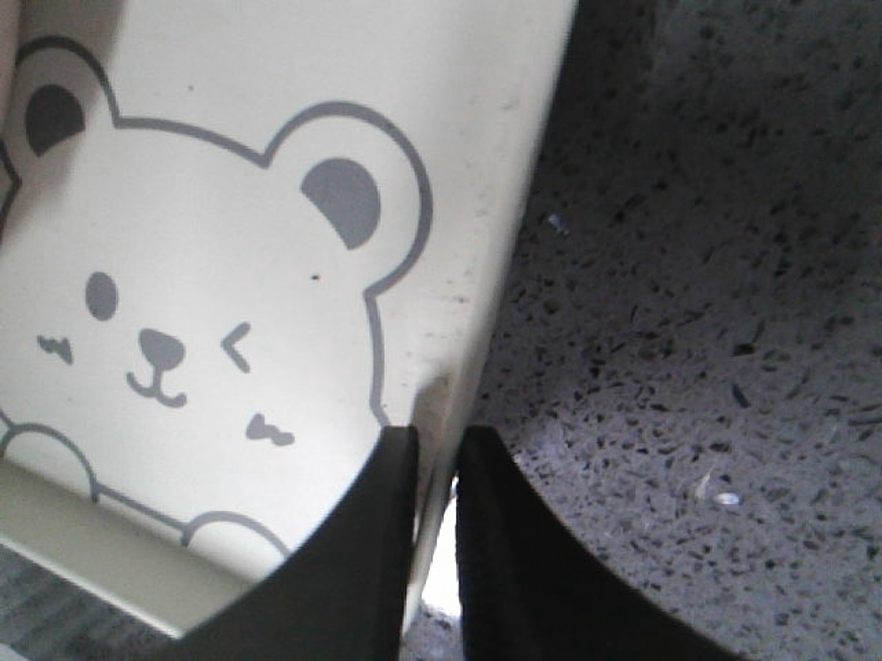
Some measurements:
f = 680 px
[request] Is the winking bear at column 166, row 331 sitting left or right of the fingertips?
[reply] Confirmed: left.
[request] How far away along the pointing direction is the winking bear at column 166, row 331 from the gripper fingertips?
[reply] 0.046 m in the pointing direction.
